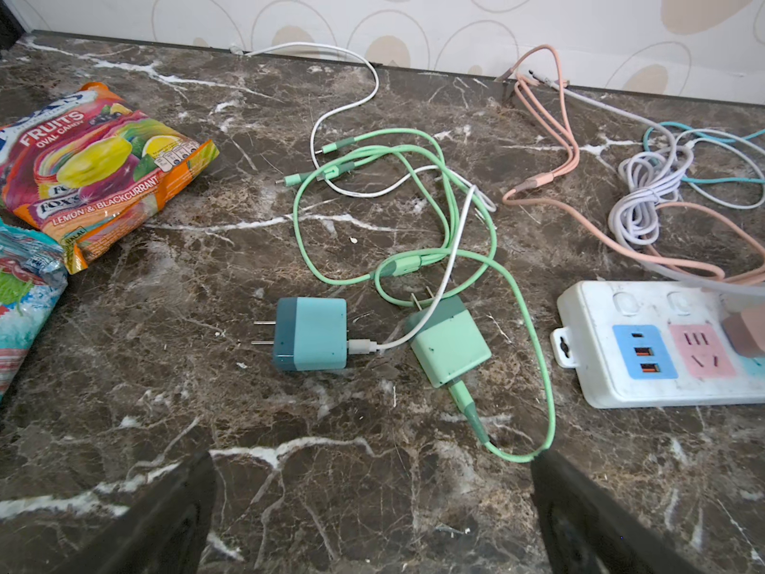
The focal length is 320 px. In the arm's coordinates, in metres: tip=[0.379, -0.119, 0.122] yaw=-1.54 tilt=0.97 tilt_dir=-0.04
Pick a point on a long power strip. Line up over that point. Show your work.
Long power strip: at (642, 339)
Spot straight below the gripper: (350, 474)
Offset right in the image ≈ 0.190 m
Offset up in the image ≈ 0.071 m
Image right, in the arm's axes = (cos(yaw), sin(yaw)) = (cos(-1.54), sin(-1.54)) = (0.031, -1.000)
Image up, in the arm's axes = (-sin(yaw), cos(yaw)) = (1.000, 0.031)
Move = offset right × image right + offset up × image up = 0.190 × (0.031, -1.000) + 0.071 × (1.000, 0.031) = (0.077, -0.188) m
New position = tip + move = (0.379, -0.119) + (0.077, -0.188) = (0.456, -0.307) m
Length of the move = √(0.077² + (-0.188)²) = 0.203 m
Already lined up (within 0.02 m)? 0.203 ≥ 0.02, so no
